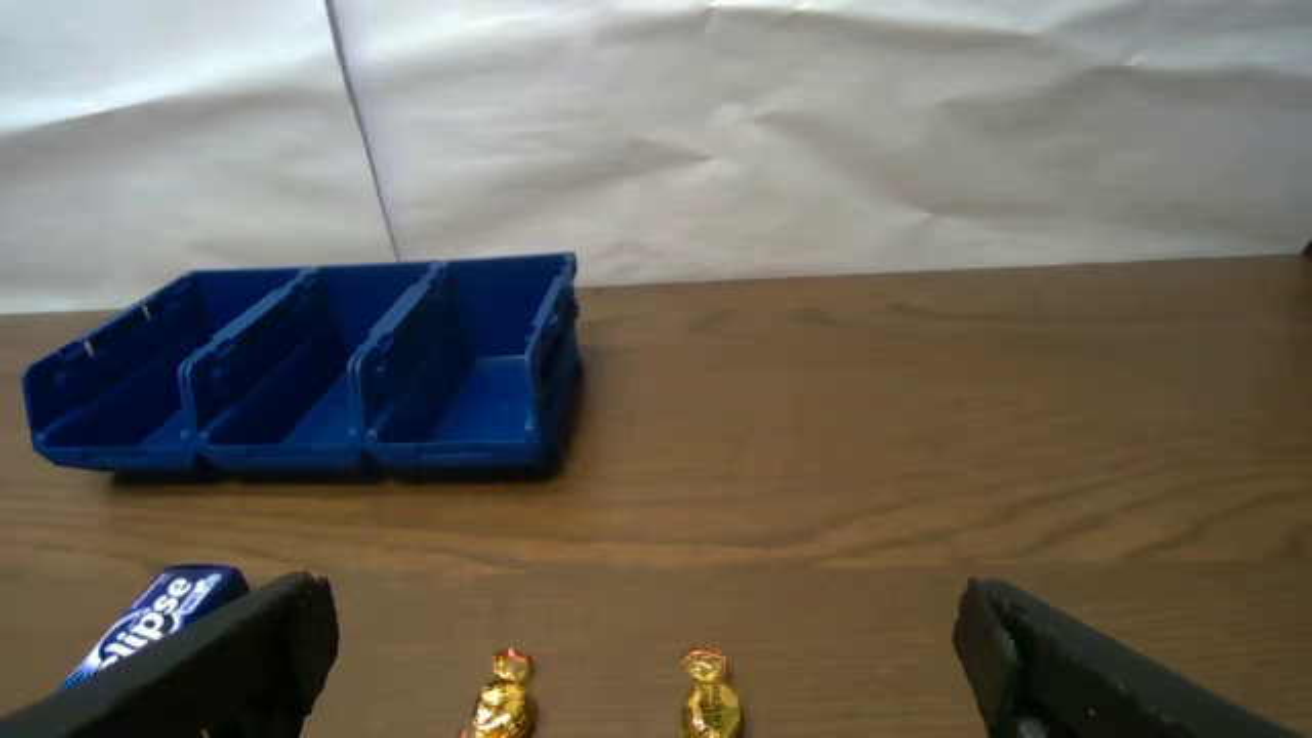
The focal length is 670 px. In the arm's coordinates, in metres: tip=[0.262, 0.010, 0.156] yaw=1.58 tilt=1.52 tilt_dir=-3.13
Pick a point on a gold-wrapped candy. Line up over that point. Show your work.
Gold-wrapped candy: at (704, 708)
Spot straight below the gripper: below the image
Error right in the image: about 0.005 m
Error up in the image: about 0.081 m
Image right, in the arm's axes = (cos(yaw), sin(yaw)) = (cos(1.58), sin(1.58)) = (-0.009, 1.000)
Image up, in the arm's axes = (-sin(yaw), cos(yaw)) = (-1.000, -0.009)
Move = error right * image right + error up * image up = 0.005 * (-0.009, 1.000) + 0.081 * (-1.000, -0.009) = (-0.081, 0.004) m
Goal = tip + move = (0.262, 0.010) + (-0.081, 0.004) = (0.181, 0.014) m
Distance to move = sqrt((-0.081)^2 + 0.004^2) = 0.081 m
Already lined up (within 0.02 m)? 0.081 >= 0.02, so no
